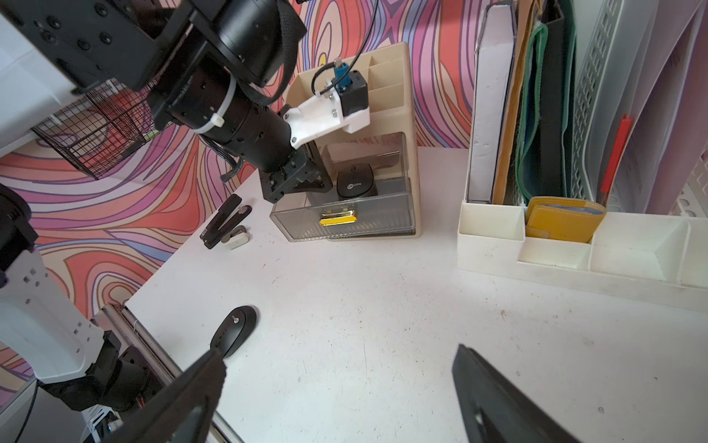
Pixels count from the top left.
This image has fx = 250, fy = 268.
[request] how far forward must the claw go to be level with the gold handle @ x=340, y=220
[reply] 22.0cm
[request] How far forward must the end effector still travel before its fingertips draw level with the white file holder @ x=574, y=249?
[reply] 24.4cm
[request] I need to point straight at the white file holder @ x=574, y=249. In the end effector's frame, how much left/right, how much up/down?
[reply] 33.5cm to the right and 10.8cm down
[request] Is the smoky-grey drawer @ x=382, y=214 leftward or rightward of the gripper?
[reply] right
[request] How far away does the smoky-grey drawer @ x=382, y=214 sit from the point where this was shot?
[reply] 30.7cm
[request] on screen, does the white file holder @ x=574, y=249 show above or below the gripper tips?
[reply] above
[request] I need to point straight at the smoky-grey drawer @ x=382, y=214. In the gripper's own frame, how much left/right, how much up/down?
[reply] 4.8cm to the right and 4.3cm down
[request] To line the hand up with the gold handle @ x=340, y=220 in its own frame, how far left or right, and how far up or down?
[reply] 0.5cm to the left and 5.3cm down
